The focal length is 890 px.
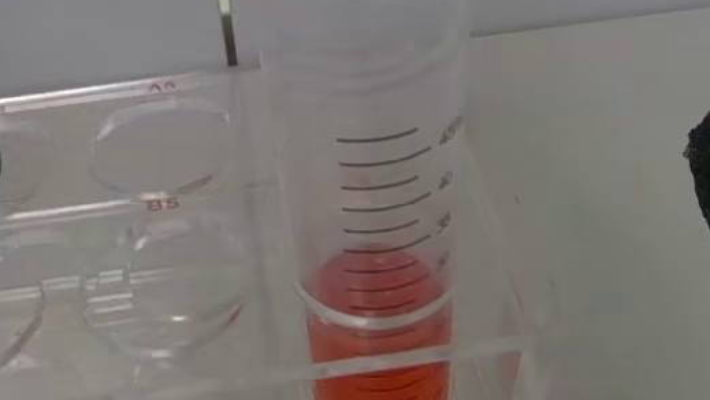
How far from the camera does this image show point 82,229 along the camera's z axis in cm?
25.1

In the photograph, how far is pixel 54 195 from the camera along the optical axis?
26.3 centimetres

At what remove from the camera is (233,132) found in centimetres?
28.4

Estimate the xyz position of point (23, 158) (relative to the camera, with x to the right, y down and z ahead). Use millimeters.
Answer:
(-108, -14, 279)

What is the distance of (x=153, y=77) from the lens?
31.4 centimetres

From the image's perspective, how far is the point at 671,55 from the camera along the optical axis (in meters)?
0.329

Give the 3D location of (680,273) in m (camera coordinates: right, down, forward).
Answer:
(0.092, 0.020, 0.261)

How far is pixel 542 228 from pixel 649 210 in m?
0.034

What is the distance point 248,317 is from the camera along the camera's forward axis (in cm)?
22.8

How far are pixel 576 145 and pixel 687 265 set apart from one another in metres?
0.055

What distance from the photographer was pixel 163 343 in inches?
8.83

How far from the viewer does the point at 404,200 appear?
130 mm

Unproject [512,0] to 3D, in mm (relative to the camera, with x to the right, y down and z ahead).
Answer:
(57, -73, 326)

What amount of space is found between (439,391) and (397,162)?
0.066 metres

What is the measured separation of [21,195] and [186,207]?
54mm

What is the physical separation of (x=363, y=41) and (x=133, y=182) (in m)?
0.102

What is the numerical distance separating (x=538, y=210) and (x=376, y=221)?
0.155 m

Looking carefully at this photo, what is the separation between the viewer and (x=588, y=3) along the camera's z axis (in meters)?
0.334
